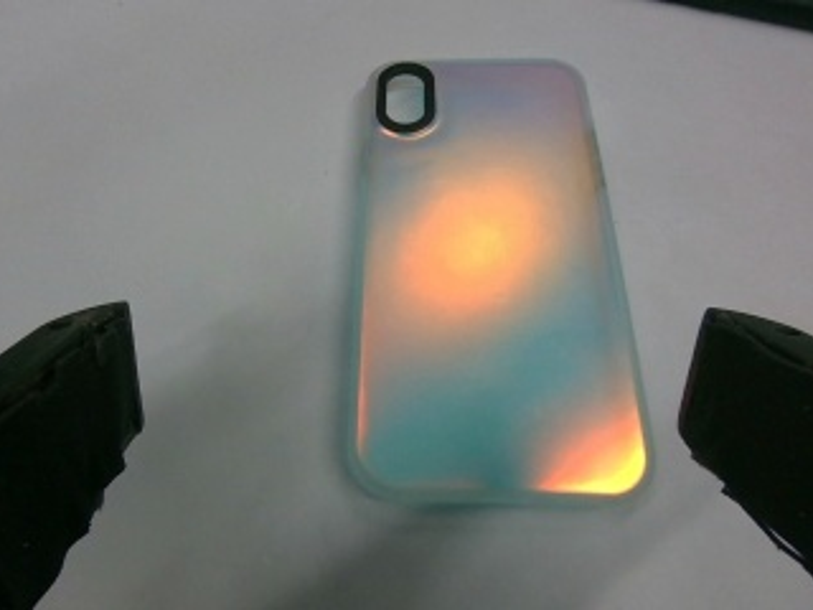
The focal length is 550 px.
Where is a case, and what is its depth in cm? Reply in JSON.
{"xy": [494, 418], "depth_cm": 14.7}
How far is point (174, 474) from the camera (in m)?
0.143
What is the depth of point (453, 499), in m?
0.138
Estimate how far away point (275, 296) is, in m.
0.165
